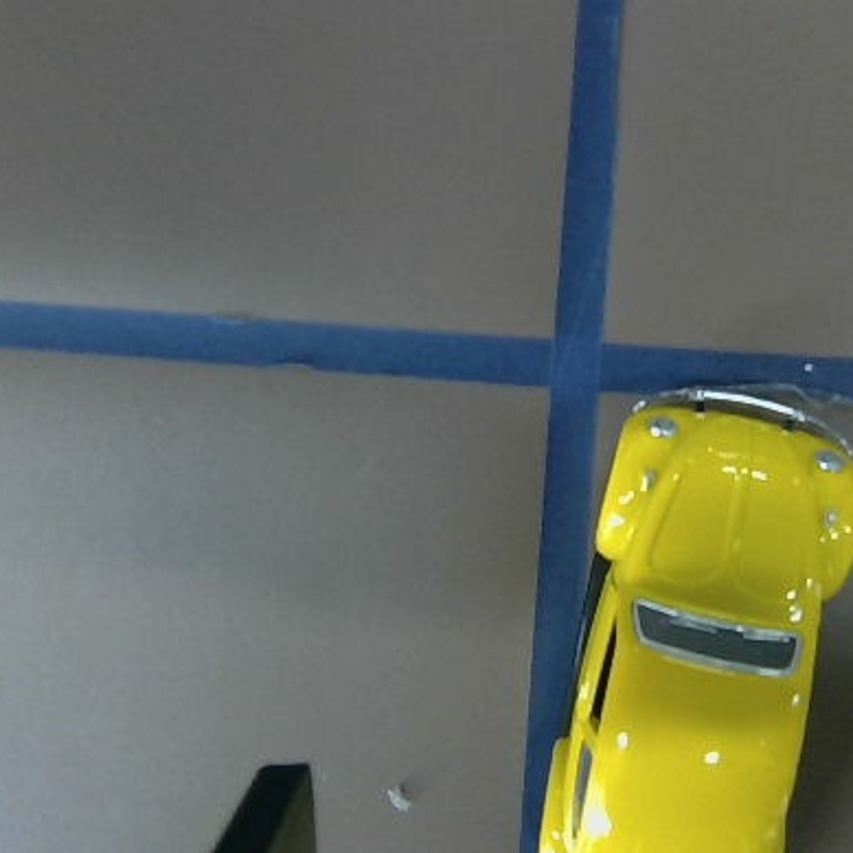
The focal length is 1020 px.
Which way should you move, and how far in each direction, so you point directly at the car at column 731, row 520, in cm?

right by 2.1; up by 3.8

Project the fingertip-to-car at column 731, row 520 vector onto the approach axis: how long is it, in cm?

2.3

